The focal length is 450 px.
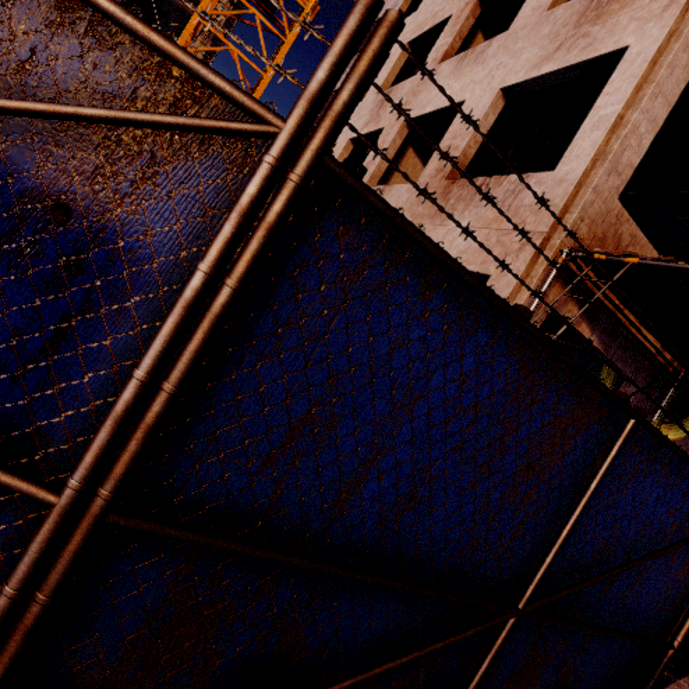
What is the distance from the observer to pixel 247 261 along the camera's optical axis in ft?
3.90

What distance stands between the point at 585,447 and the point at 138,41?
2283 millimetres

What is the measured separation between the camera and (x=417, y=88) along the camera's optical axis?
12.8 meters

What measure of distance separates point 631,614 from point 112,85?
3765mm

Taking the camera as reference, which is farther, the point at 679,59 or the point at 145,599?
the point at 679,59

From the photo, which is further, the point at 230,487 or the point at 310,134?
the point at 230,487

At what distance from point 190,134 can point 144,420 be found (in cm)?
76

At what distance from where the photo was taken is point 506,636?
214 cm

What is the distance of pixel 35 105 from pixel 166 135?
0.28m

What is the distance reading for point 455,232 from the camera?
25.6 feet

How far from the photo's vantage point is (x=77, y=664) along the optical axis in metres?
1.40

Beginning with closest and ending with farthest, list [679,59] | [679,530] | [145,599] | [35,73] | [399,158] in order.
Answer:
1. [35,73]
2. [145,599]
3. [679,530]
4. [679,59]
5. [399,158]

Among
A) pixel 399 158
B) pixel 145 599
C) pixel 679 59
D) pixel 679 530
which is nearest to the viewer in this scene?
pixel 145 599

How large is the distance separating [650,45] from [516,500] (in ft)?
23.9

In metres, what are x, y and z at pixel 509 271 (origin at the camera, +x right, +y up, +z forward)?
(0.60, 0.26, 1.56)

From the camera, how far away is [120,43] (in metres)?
1.16

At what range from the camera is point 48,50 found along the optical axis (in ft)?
3.85

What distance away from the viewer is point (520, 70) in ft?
28.1

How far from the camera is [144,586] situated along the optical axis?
1.41 meters

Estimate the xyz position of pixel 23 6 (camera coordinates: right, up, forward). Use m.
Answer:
(-0.78, 0.82, 1.16)

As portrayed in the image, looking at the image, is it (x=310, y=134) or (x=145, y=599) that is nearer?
(x=310, y=134)

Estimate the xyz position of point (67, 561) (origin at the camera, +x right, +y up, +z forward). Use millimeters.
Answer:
(-716, -567, 1227)

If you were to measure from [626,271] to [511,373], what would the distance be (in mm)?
4586
